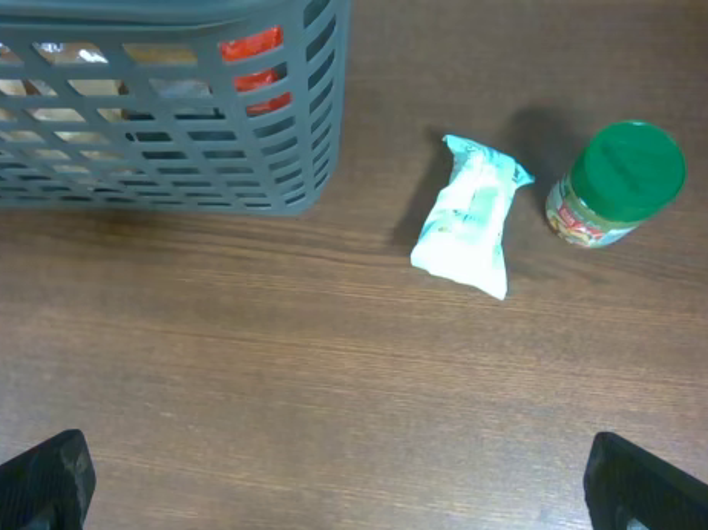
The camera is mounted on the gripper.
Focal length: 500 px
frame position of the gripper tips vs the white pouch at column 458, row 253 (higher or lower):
lower
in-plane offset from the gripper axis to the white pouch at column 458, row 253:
0.086 m to the right, then 0.068 m down
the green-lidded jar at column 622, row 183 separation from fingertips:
0.314 m
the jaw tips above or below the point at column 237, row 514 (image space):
above
